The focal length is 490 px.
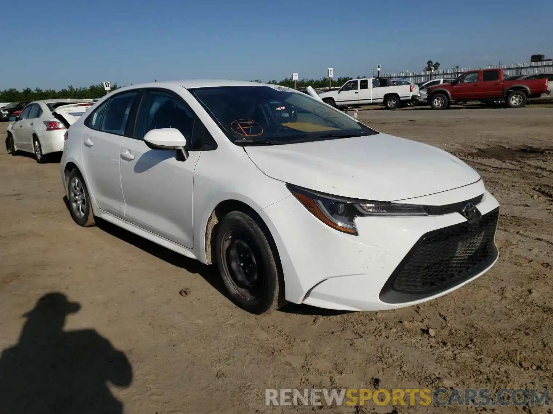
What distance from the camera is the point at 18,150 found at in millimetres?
13618

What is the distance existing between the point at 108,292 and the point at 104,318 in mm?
462

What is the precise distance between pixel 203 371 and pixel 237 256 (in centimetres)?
88

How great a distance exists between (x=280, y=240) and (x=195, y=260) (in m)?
1.80

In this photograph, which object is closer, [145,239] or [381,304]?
[381,304]

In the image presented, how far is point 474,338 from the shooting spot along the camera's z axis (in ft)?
10.1

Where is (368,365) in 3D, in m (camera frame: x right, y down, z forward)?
(0.54, 0.93, 2.85)

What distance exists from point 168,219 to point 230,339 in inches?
48.4

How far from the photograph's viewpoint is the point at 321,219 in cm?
285

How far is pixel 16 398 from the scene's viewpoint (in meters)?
2.62

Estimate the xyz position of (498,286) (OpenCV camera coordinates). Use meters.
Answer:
(1.71, 0.61, 3.76)

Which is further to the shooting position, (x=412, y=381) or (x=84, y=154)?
(x=84, y=154)

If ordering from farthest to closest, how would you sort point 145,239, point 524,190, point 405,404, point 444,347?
1. point 524,190
2. point 145,239
3. point 444,347
4. point 405,404

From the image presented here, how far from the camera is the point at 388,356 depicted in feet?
9.62

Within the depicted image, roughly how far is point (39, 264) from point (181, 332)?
203 cm

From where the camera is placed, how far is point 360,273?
282 cm

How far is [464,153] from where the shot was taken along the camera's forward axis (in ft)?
30.6

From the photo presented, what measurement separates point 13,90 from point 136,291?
54.9 metres

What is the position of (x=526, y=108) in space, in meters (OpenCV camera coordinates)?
(10.88, -4.30, 21.22)

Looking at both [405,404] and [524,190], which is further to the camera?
[524,190]

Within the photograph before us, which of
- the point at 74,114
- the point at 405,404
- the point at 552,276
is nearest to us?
the point at 405,404

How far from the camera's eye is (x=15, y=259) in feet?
15.4

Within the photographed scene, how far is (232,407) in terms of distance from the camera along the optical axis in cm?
254
